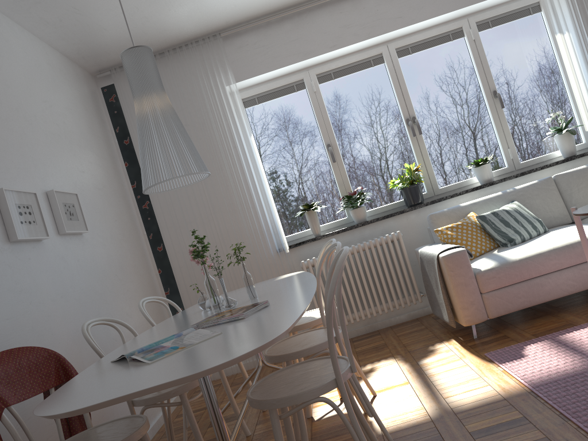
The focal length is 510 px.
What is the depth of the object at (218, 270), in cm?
242.4
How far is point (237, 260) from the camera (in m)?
2.505
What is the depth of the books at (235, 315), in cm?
206.1
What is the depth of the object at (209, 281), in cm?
266.3
